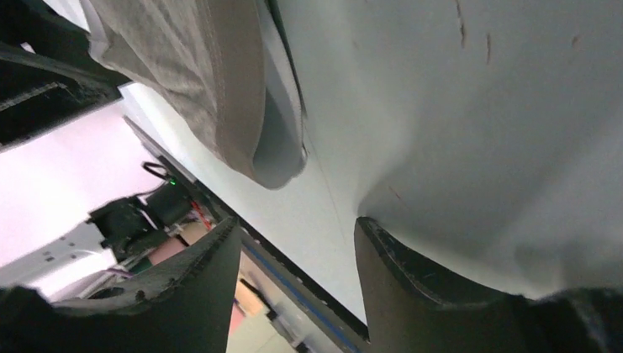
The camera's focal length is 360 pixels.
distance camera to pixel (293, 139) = 6 in
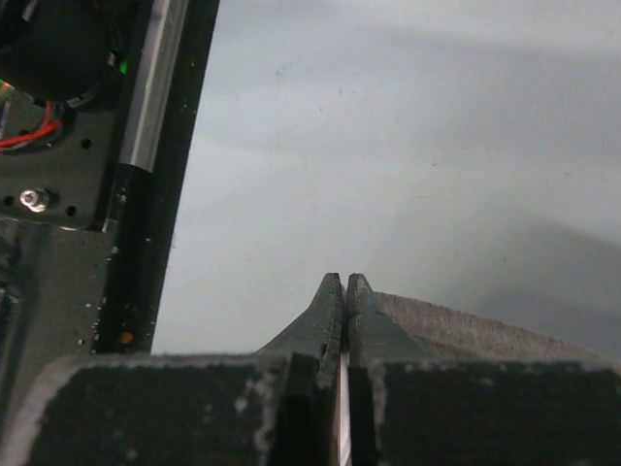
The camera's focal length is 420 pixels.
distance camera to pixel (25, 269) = 10 in
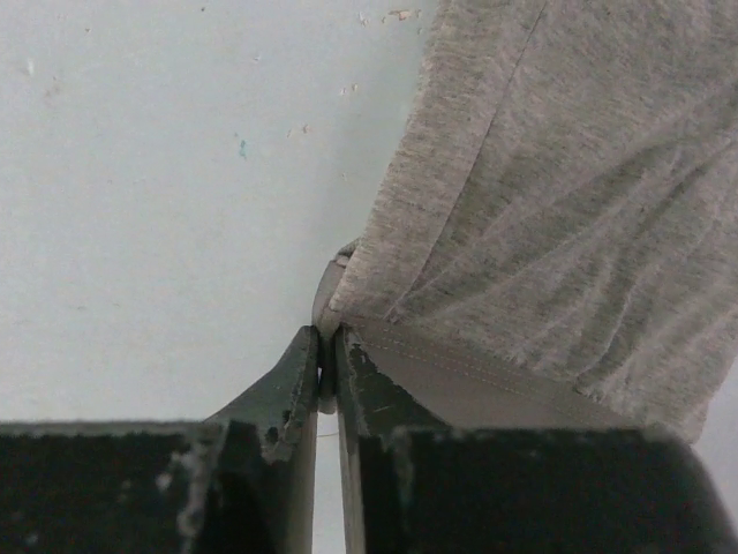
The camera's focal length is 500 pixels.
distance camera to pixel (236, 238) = 5 in
